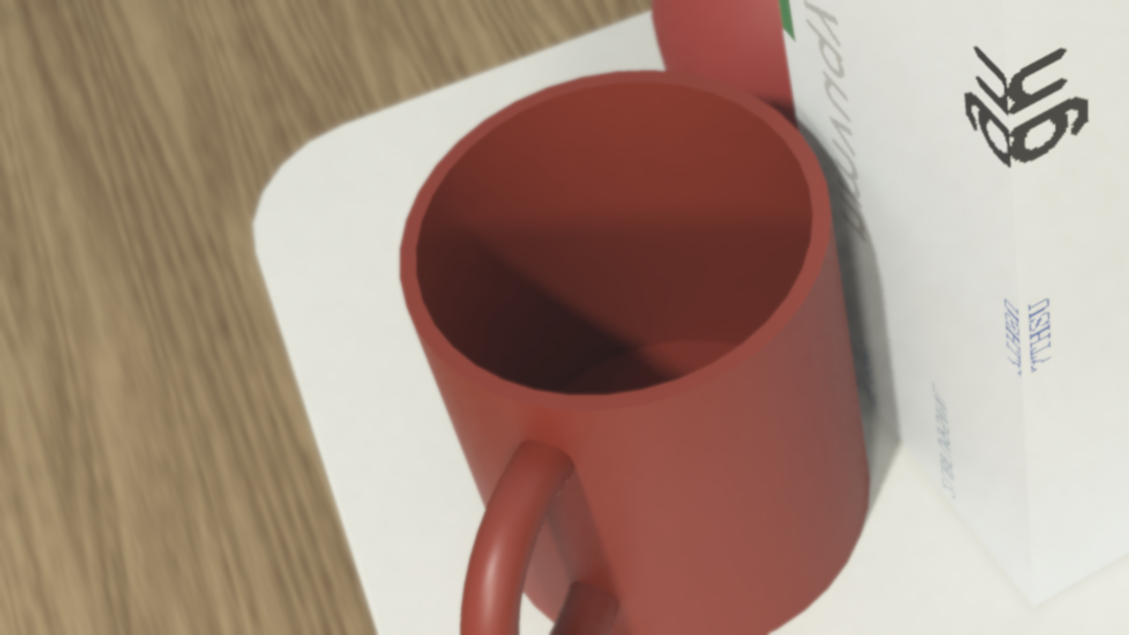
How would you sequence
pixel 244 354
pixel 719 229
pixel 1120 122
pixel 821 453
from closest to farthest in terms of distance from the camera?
pixel 1120 122 → pixel 821 453 → pixel 719 229 → pixel 244 354

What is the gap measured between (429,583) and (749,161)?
10.7cm

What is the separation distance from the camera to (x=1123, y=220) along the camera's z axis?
35.4cm

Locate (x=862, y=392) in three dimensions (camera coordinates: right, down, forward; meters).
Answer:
(0.060, 0.015, 0.465)

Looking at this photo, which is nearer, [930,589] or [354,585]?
[930,589]

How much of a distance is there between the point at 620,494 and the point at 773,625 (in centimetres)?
5.9

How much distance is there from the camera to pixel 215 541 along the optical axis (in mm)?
863

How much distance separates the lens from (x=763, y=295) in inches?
17.82

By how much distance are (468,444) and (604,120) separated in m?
0.065

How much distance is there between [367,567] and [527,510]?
0.093 metres

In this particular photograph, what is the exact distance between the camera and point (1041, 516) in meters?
0.406

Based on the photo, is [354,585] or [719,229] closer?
[719,229]

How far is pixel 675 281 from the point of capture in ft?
1.510

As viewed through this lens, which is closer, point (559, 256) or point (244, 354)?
point (559, 256)

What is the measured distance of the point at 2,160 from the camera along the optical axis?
1.006 m

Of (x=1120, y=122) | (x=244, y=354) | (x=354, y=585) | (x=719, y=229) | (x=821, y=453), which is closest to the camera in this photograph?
(x=1120, y=122)

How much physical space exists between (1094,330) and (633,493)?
80 millimetres

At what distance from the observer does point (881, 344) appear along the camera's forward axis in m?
0.435

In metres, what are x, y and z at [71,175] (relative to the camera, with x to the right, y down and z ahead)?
(-0.210, -0.061, 0.993)

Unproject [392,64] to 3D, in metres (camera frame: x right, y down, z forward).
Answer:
(-0.074, -0.108, 0.997)

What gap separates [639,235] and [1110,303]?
0.109 metres

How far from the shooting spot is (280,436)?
88.7cm

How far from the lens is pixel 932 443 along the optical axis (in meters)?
0.436
